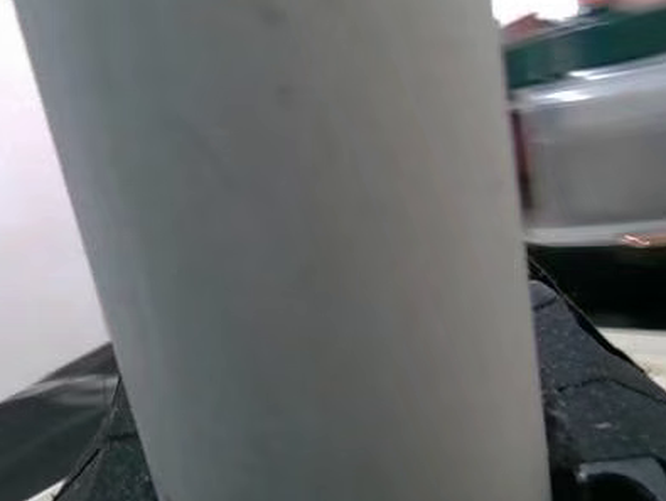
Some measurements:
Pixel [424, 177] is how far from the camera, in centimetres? 5.5 centimetres
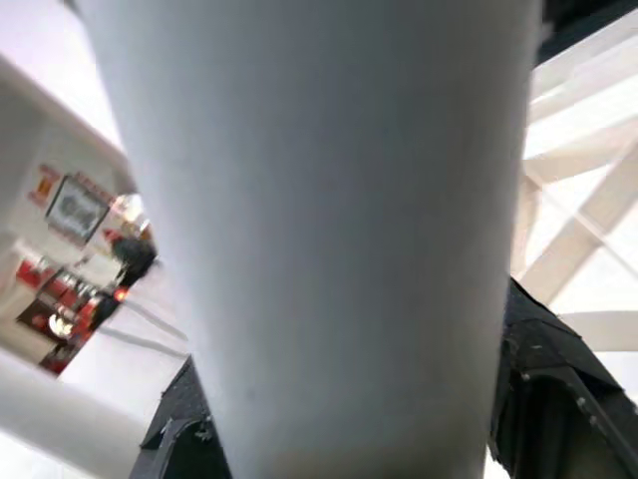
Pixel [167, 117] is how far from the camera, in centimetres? 4.6 centimetres
